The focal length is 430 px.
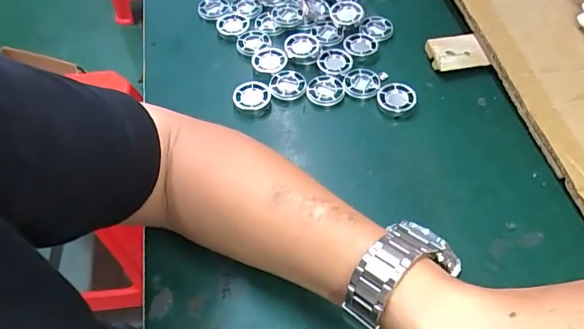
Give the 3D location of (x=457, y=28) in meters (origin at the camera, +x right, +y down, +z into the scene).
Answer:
(0.192, -0.158, 0.504)

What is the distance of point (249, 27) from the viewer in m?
0.512

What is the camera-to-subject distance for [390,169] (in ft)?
1.340

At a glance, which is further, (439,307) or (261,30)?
(261,30)

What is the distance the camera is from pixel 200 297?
340 millimetres

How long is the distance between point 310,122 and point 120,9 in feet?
4.849

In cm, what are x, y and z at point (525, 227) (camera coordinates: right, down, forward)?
(19.9, 5.4, 37.0)

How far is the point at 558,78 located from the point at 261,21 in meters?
0.329

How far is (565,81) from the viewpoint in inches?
17.49

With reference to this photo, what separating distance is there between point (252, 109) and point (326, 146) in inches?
3.41

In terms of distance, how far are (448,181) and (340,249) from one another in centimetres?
21.1

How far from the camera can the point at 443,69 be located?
0.469 meters

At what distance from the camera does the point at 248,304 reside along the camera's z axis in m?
0.335

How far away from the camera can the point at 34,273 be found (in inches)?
9.03

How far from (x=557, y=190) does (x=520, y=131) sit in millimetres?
69

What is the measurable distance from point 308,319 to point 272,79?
0.247m

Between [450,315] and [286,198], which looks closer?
[450,315]

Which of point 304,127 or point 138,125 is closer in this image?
point 138,125

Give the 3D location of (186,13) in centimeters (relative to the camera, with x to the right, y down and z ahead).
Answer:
(-13.3, -19.1, 54.9)

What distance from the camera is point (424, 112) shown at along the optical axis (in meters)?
0.445

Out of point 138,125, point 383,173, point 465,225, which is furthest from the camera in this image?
point 383,173

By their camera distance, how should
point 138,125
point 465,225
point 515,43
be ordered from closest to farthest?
point 138,125, point 465,225, point 515,43

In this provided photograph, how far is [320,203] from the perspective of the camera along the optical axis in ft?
0.833
